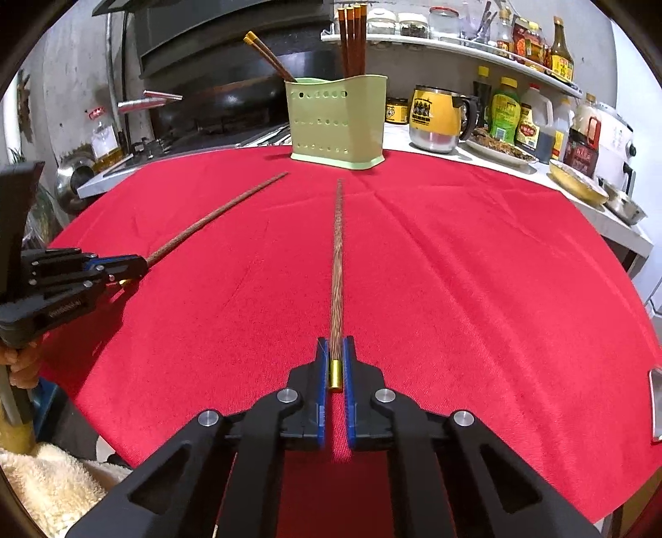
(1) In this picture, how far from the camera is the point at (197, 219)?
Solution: Approx. 245 millimetres
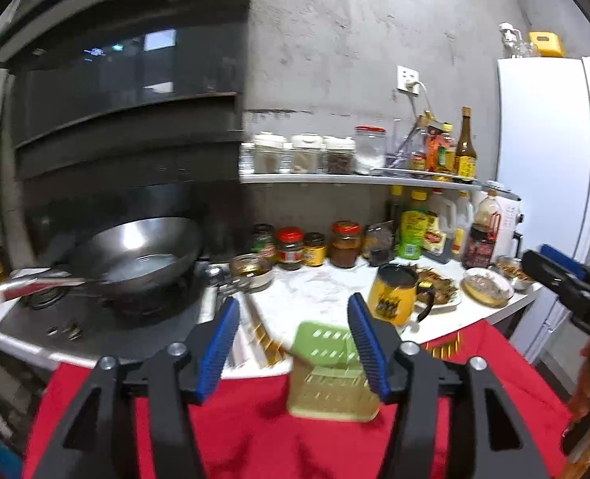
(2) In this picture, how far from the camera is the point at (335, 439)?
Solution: Approx. 261 millimetres
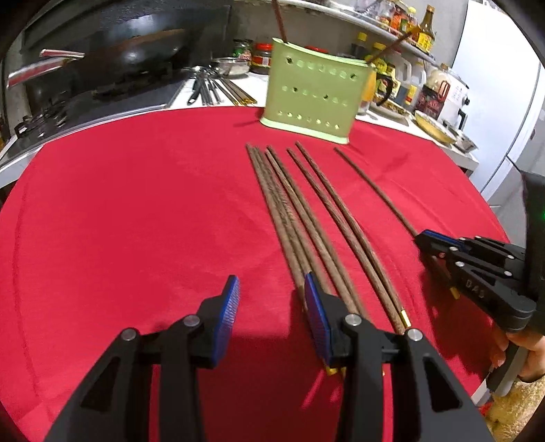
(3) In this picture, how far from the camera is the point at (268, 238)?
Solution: Approx. 168 millimetres
